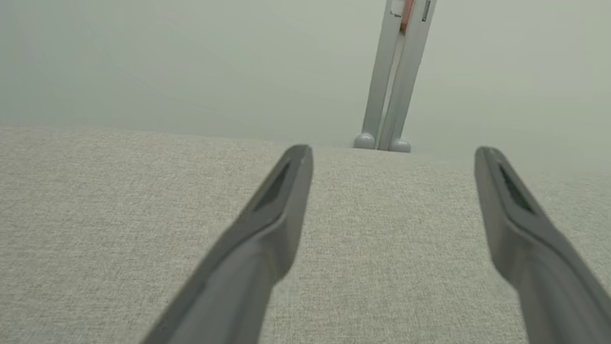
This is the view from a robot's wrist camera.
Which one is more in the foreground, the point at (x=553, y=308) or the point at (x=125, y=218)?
The point at (x=553, y=308)

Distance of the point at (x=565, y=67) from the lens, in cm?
Approx. 67.5 cm

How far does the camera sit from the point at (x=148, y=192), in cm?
Approx. 33.5 cm

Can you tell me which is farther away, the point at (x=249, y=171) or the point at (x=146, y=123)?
The point at (x=146, y=123)

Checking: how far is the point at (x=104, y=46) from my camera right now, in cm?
Approx. 67.2 cm

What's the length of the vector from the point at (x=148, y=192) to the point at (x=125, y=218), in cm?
Approx. 3.2 cm

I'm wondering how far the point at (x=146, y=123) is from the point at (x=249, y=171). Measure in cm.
Approx. 43.5 cm

